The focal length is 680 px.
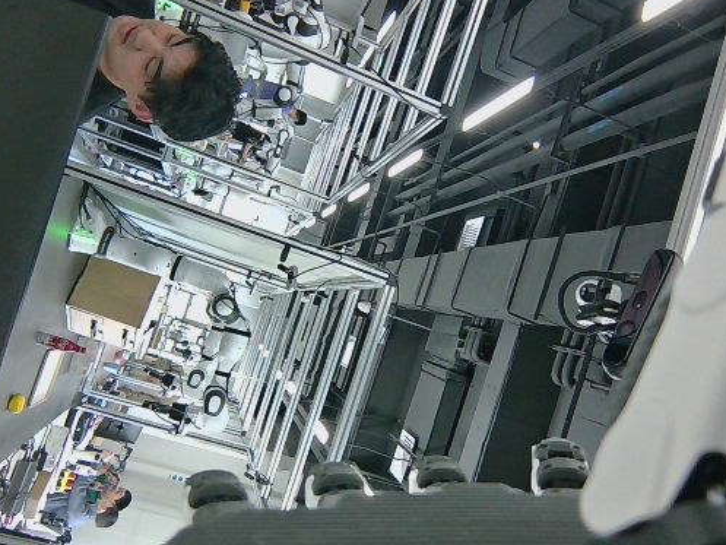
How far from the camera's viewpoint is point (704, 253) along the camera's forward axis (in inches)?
3.47

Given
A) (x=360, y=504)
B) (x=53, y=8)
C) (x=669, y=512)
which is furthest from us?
(x=53, y=8)

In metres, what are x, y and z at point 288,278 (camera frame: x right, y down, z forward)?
(-0.256, 0.021, 2.349)

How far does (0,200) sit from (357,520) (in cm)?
67.4

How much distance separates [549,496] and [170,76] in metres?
1.35

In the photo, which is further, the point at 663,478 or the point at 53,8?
the point at 53,8

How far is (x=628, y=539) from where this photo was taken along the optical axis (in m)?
0.08

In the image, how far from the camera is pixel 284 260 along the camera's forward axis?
227.4cm

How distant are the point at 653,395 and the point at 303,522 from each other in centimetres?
5.0

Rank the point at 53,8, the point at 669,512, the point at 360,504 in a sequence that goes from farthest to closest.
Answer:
the point at 53,8 > the point at 360,504 > the point at 669,512

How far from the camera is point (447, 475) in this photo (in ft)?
0.56

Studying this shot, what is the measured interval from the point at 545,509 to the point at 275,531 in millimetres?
39

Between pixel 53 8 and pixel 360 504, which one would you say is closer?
pixel 360 504

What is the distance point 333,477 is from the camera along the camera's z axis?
19.8cm

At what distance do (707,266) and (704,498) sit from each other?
2.9 cm

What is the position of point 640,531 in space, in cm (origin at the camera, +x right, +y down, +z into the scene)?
(3.2, 3.0, 7.6)

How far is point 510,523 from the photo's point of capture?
0.308 ft

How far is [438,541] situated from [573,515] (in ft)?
0.06

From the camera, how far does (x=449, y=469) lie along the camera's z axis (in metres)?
0.17

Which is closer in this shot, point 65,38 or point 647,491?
point 647,491

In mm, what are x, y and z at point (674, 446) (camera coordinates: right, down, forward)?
(37, 21, 78)

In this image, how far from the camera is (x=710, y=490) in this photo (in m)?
0.08

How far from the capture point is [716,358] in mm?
79
